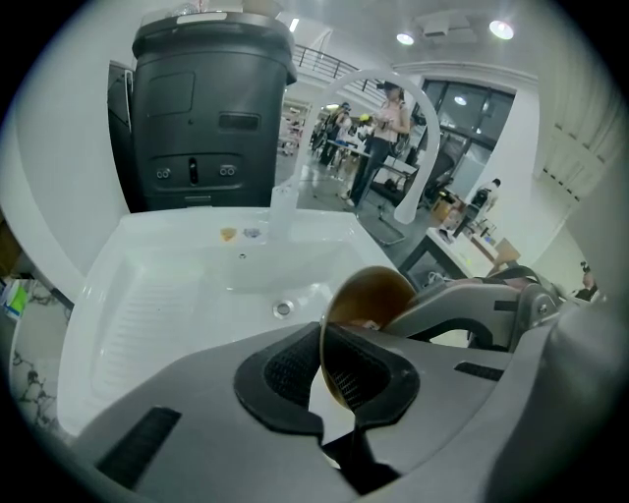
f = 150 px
The depth of the spot at [200, 276] is 29.8 cm.
The spot at [410, 275] is at a depth of 97.7 cm.
Weighing the spot at [370, 165] against the spot at [324, 284] for camera distance, the nearer is the spot at [324, 284].
In the real scene, the spot at [372, 247] and the spot at [370, 165] are separated by 143.1 cm, point to point.
From the spot at [308, 290] to the spot at [200, 276] it is 29.5 cm.
